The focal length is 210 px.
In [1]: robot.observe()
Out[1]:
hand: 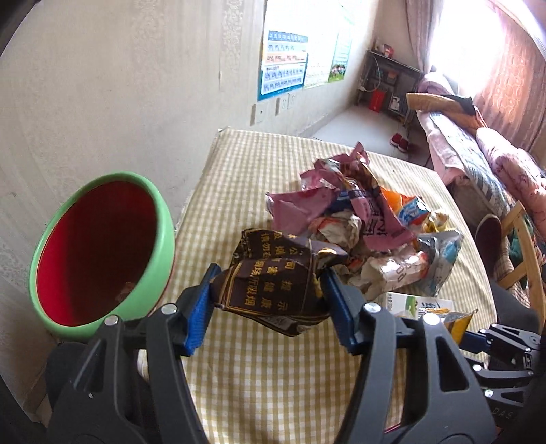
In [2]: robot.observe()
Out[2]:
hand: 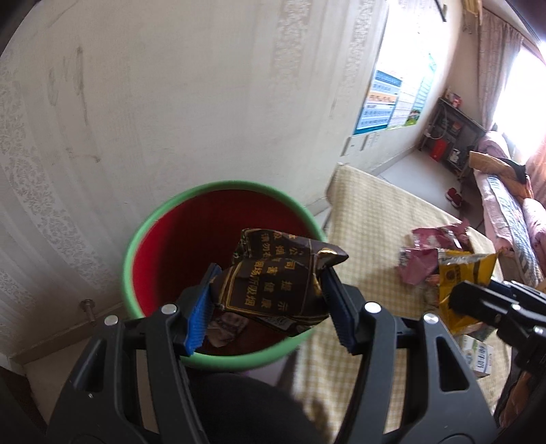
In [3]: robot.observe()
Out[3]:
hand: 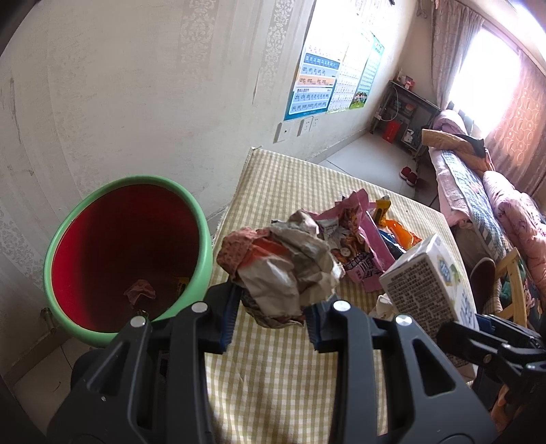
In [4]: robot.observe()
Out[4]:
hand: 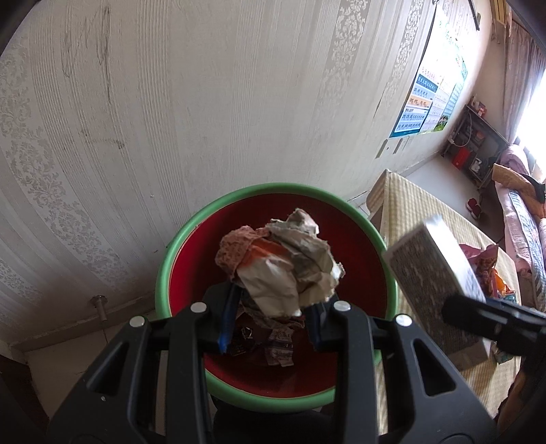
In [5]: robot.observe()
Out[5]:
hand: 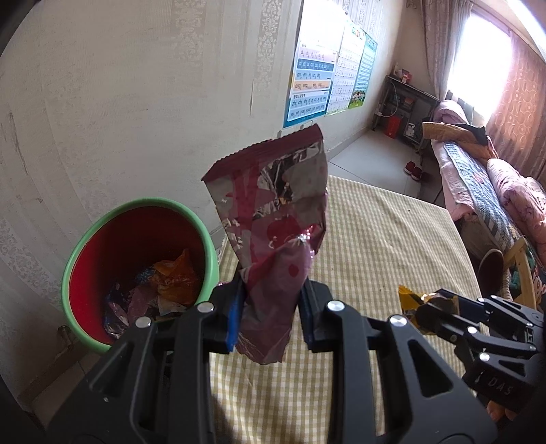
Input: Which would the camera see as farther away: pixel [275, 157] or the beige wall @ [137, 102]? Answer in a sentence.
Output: Depth comparison of pixel [275, 157] and the beige wall @ [137, 102]: the farther is the beige wall @ [137, 102].
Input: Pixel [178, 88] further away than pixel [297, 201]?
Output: yes
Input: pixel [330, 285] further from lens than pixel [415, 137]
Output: no
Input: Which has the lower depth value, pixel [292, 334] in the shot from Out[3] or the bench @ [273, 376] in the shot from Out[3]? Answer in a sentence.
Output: Of pixel [292, 334] in the shot from Out[3] and the bench @ [273, 376] in the shot from Out[3], the lower depth value goes to the bench @ [273, 376] in the shot from Out[3].
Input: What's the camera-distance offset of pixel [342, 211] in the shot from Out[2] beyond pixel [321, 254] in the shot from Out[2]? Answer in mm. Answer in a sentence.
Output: The camera's distance to pixel [342, 211] in the shot from Out[2] is greater than its distance to pixel [321, 254] in the shot from Out[2] by 242 mm.
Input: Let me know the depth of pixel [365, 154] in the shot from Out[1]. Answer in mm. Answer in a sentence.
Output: The camera sees pixel [365, 154] in the shot from Out[1] at a depth of 237 mm.
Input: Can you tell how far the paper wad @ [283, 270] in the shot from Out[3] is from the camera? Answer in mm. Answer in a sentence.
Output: The estimated depth of the paper wad @ [283, 270] in the shot from Out[3] from the camera is 86 mm.
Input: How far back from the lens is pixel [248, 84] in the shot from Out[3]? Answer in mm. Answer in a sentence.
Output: The camera is separated from pixel [248, 84] in the shot from Out[3] by 505 mm.
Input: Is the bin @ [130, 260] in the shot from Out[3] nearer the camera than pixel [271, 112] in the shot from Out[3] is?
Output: yes
